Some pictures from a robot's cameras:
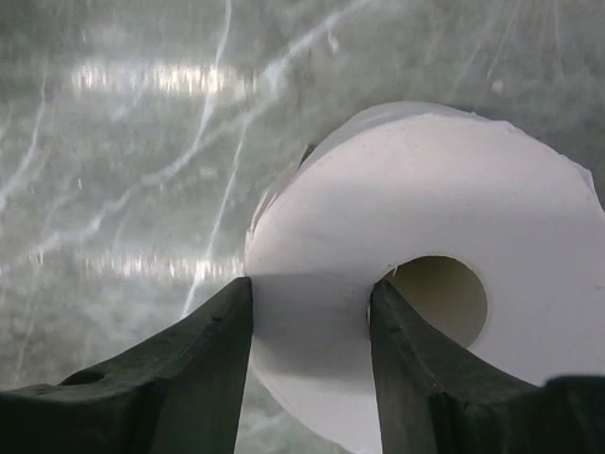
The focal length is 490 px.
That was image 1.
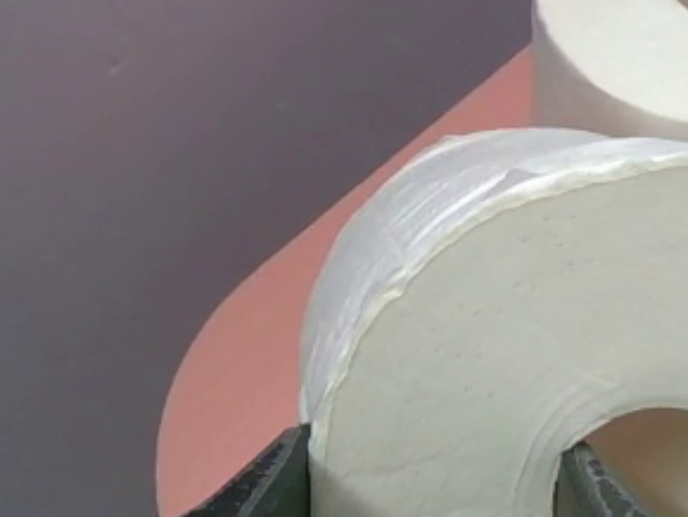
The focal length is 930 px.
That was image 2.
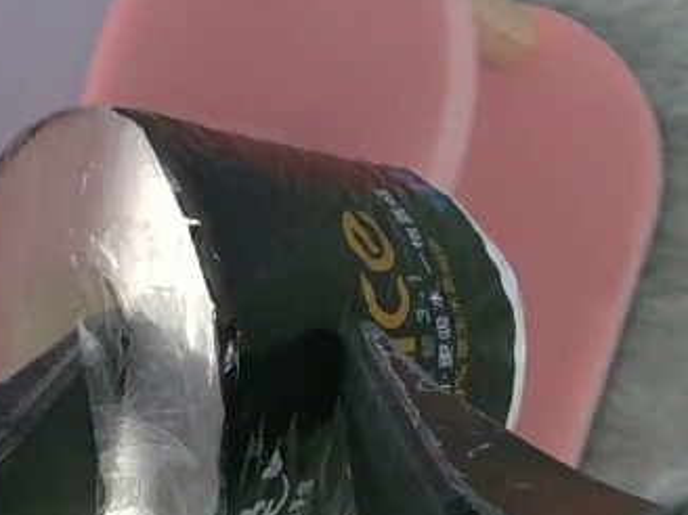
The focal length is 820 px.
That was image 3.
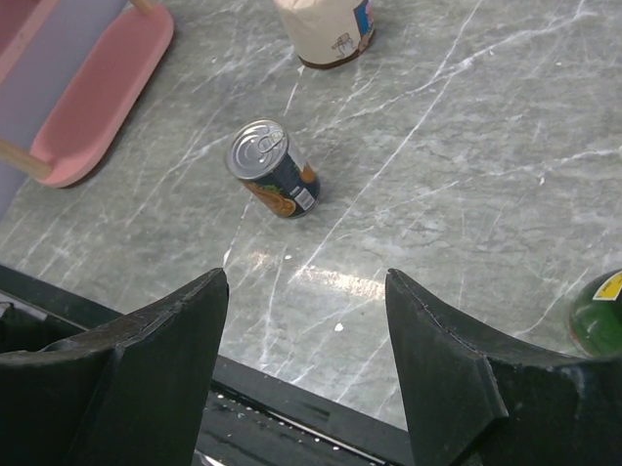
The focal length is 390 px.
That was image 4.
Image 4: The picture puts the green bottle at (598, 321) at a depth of 282 millimetres.
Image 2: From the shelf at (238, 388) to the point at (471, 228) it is 187 millimetres.
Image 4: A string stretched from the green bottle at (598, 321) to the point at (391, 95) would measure 348 millimetres.
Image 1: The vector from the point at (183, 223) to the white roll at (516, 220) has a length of 168 millimetres.
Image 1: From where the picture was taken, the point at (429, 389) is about 66 millimetres away.
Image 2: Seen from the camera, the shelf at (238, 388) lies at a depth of 304 millimetres.
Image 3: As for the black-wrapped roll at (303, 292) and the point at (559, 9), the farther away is the point at (559, 9).
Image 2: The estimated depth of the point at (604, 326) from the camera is 133 millimetres.
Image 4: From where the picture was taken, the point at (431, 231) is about 417 millimetres away.
